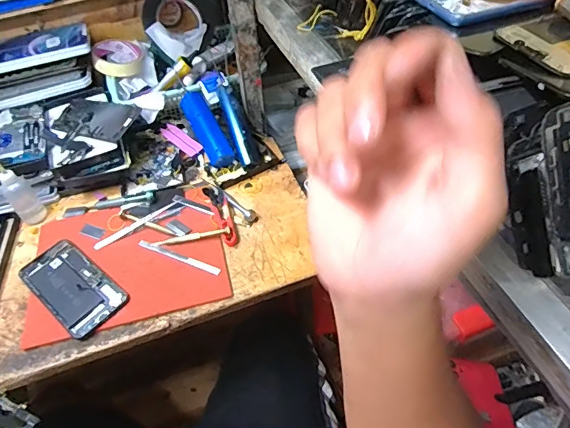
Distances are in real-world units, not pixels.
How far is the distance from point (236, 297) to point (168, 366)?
596mm

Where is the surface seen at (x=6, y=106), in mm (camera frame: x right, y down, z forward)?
(-469, -181, 724)

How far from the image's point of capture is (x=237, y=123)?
683 mm

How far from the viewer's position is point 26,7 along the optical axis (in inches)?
26.68

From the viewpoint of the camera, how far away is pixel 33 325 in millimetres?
519

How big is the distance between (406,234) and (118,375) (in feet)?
3.22

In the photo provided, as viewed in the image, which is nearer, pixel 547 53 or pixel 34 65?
pixel 547 53

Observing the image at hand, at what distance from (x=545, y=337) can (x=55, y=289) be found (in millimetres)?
519

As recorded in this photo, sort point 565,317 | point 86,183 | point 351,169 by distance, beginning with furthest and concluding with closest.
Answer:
point 86,183, point 565,317, point 351,169

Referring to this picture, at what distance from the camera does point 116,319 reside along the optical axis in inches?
20.37

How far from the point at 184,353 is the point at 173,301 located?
56.2 centimetres

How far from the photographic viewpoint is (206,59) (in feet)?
2.52

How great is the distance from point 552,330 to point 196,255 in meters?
0.42

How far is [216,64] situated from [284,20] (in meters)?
0.29

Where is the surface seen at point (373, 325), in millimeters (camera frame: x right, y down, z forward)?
(47, 58, 234)

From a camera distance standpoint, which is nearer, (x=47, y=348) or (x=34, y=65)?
(x=47, y=348)

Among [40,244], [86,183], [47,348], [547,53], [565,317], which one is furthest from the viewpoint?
[86,183]

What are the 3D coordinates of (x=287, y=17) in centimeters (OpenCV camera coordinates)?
(0.2, -23.2, 52.3)

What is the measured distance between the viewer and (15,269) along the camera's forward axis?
1.906ft

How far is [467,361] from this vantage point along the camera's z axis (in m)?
0.58

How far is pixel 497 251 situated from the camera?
29.0 cm

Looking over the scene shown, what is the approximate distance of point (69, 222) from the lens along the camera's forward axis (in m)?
0.63

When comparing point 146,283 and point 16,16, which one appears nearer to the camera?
point 146,283
